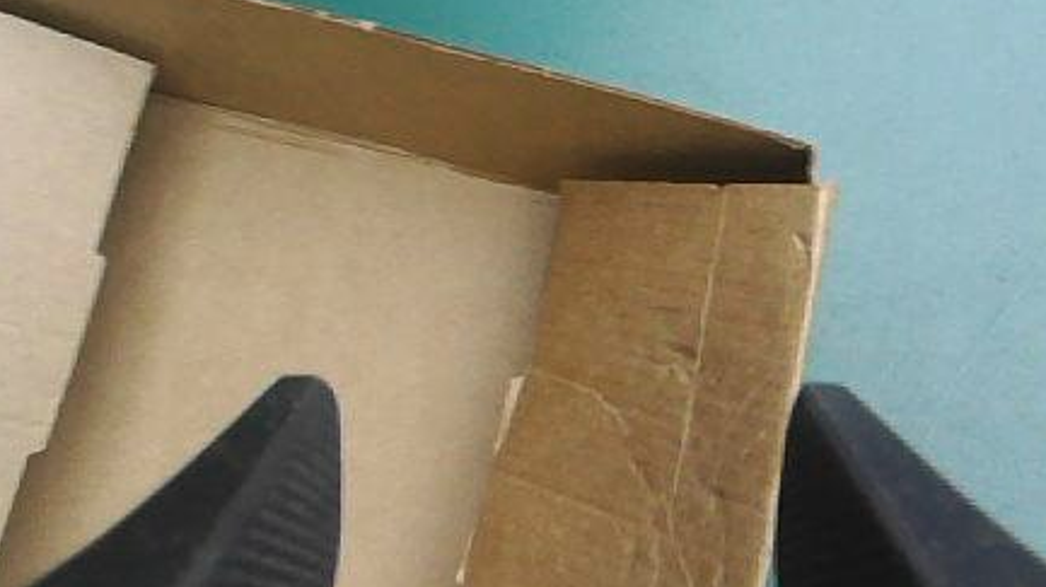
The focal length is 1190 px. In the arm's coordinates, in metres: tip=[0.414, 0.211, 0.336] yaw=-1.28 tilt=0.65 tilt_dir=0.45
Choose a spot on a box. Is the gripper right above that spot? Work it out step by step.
Box: at (542, 274)
Where the gripper would land: (641, 486)
Gap right in the image ≈ -0.027 m
Gap up in the image ≈ 0.057 m
Image right, in the arm's axes = (cos(yaw), sin(yaw)) = (cos(-1.28), sin(-1.28)) = (0.287, -0.958)
Image up, in the arm's axes = (-sin(yaw), cos(yaw)) = (0.958, 0.287)
Move = gap right × image right + gap up × image up = -0.027 × (0.287, -0.958) + 0.057 × (0.958, 0.287) = (0.047, 0.042) m
Target = tip + move = (0.414, 0.211) + (0.047, 0.042) = (0.461, 0.253) m
Distance to move = √(0.047² + 0.042²) = 0.063 m
Lined up (within 0.02 m)? 0.063 ≥ 0.02, so no
